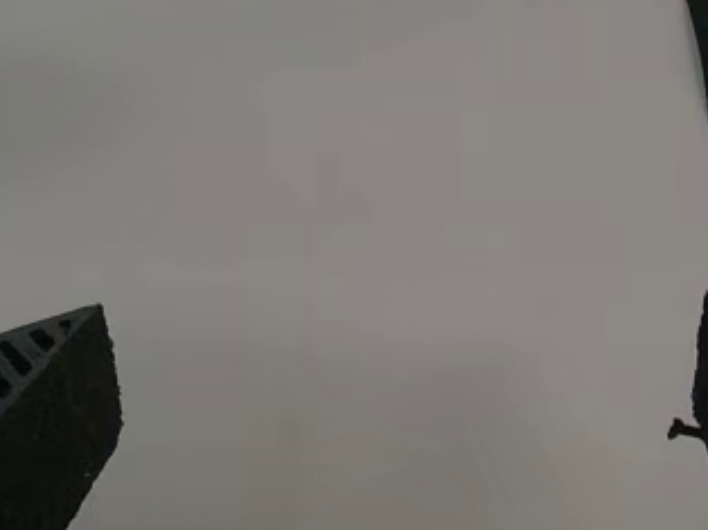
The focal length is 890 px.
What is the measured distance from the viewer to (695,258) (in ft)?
1.130

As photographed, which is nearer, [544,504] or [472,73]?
[544,504]

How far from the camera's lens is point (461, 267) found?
35.4cm

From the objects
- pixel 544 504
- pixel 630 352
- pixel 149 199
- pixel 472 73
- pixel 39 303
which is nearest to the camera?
pixel 544 504

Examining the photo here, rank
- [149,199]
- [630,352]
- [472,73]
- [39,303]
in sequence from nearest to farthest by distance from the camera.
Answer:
[630,352]
[39,303]
[149,199]
[472,73]

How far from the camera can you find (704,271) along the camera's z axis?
0.340m

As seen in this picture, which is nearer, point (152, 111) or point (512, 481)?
point (512, 481)

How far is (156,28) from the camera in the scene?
0.484 metres

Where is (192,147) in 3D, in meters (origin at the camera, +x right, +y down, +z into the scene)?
(-0.072, -0.052, 0.419)

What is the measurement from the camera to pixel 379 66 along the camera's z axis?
1.463 feet

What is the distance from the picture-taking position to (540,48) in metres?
0.443

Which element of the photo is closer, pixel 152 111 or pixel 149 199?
pixel 149 199

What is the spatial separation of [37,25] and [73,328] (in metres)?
0.422

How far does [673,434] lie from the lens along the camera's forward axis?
0.292 m

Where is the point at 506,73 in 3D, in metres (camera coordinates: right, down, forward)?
(0.075, -0.093, 0.433)

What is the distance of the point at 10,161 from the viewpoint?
42.4cm

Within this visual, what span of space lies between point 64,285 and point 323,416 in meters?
0.126

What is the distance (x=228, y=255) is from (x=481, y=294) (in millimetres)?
105

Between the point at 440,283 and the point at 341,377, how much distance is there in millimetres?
57

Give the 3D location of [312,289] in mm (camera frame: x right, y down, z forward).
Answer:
(-16, 10, 354)

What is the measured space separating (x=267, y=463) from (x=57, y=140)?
0.674 ft

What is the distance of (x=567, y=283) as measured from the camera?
342mm

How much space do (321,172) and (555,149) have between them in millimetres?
105
